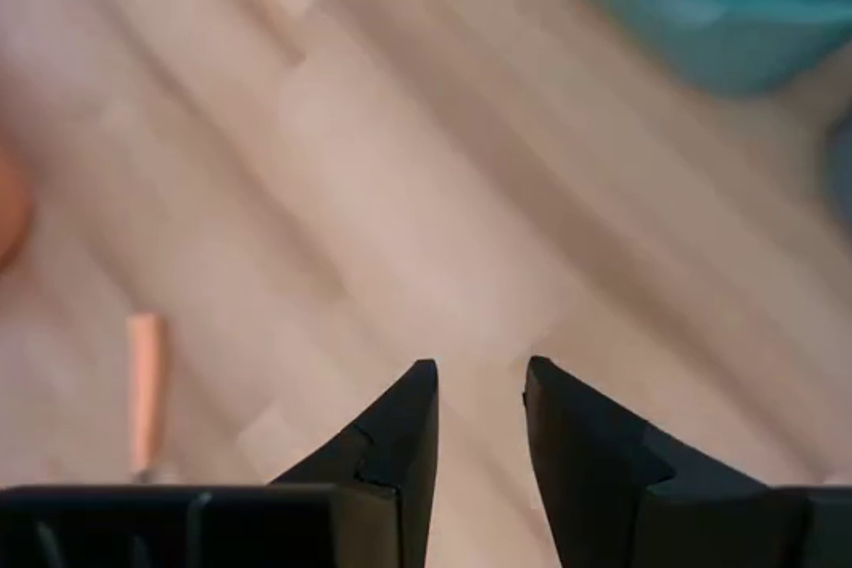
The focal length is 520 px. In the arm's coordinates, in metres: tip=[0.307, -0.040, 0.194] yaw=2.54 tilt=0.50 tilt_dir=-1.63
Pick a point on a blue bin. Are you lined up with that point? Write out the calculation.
Blue bin: pixel (736, 45)
Spot straight below the gripper: (548, 341)
Error right in the picture ≈ 0.083 m
Error up in the picture ≈ 0.126 m
Picture right, in the arm's axes = (cos(yaw), sin(yaw)) = (cos(2.54), sin(2.54)) = (-0.824, 0.566)
Picture up, in the arm's axes = (-sin(yaw), cos(yaw)) = (-0.566, -0.824)
Move = error right * picture right + error up * picture up = 0.083 * (-0.824, 0.566) + 0.126 * (-0.566, -0.824) = (-0.140, -0.057) m
Goal = tip + move = (0.307, -0.040) + (-0.140, -0.057) = (0.167, -0.097) m
Length of the move = sqrt((-0.140)^2 + (-0.057)^2) = 0.151 m
Lined up (within 0.02 m)? 0.151 >= 0.02, so no
